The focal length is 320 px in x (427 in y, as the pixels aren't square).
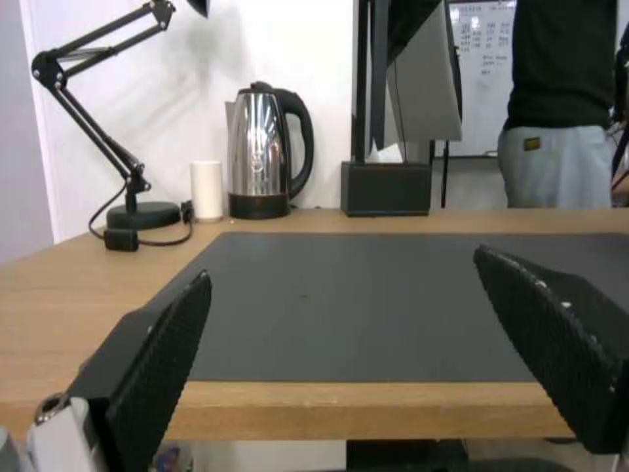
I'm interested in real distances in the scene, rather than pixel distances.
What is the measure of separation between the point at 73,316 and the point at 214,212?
410 mm

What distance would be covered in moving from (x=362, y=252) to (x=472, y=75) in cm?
251.6

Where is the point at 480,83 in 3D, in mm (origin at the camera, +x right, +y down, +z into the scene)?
(1322, -915, 2495)

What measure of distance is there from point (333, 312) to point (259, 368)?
98 millimetres

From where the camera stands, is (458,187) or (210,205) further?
(458,187)

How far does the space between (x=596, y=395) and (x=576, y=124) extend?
1.21 m

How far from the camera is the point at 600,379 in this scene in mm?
67

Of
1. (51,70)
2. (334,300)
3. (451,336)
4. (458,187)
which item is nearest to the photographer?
(451,336)

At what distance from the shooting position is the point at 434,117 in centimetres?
182.1

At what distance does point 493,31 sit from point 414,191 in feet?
7.52

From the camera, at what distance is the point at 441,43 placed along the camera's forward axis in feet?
5.16

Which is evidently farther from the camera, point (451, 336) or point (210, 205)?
point (210, 205)

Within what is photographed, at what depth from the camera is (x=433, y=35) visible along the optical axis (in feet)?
5.19

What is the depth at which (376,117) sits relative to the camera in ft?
3.06

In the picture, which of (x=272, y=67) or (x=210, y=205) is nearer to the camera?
(x=210, y=205)

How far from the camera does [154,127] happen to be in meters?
0.85

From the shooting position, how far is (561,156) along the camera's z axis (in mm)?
984

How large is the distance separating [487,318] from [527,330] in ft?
0.72

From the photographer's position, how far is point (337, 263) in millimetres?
431

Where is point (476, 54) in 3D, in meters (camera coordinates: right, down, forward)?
(1.269, -1.071, 2.451)

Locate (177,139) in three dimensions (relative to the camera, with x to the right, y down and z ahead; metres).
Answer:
(-0.365, -0.200, 0.859)

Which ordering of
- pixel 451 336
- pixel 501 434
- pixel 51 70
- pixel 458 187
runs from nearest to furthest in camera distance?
1. pixel 501 434
2. pixel 451 336
3. pixel 51 70
4. pixel 458 187

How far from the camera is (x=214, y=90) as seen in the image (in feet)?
2.73
